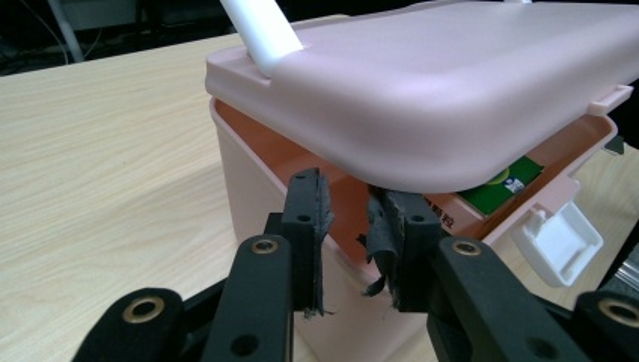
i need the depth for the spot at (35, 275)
Around 23.1 cm
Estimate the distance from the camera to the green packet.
Around 22.6 cm
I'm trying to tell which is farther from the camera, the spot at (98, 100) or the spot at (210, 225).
The spot at (98, 100)
